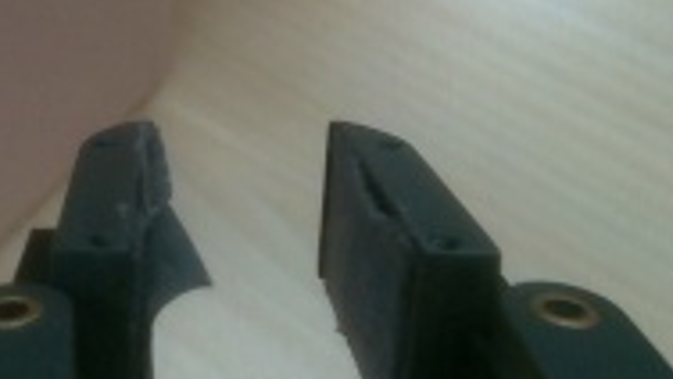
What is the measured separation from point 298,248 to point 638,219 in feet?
0.331

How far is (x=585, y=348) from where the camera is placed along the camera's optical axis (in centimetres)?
7.0

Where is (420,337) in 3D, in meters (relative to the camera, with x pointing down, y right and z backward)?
(0.014, 0.007, -0.078)

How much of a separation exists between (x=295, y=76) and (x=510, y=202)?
7.7 centimetres

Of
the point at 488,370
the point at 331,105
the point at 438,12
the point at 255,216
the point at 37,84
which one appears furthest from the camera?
the point at 438,12

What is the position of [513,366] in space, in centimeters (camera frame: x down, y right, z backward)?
(1.5, 1.4, -7.1)

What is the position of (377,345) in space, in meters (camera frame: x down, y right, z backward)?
(0.016, 0.004, -0.084)

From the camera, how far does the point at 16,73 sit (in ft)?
0.575

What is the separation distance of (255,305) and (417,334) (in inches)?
5.78

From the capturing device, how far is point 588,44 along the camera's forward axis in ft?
0.934

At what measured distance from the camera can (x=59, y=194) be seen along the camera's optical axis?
227 mm

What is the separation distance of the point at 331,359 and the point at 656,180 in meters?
0.117

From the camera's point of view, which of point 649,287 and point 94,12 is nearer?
point 94,12

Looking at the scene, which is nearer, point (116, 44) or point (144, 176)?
point (144, 176)

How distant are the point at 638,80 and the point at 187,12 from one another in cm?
15.1

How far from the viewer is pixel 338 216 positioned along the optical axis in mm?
96

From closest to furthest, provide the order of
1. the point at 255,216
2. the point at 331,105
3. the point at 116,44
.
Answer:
the point at 116,44
the point at 255,216
the point at 331,105

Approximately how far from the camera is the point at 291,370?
0.213 meters

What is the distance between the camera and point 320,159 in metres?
0.246

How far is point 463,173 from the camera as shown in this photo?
251 mm

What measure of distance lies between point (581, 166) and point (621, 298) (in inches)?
1.67

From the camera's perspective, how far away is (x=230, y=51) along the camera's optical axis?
26.1 centimetres

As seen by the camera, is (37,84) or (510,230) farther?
(510,230)
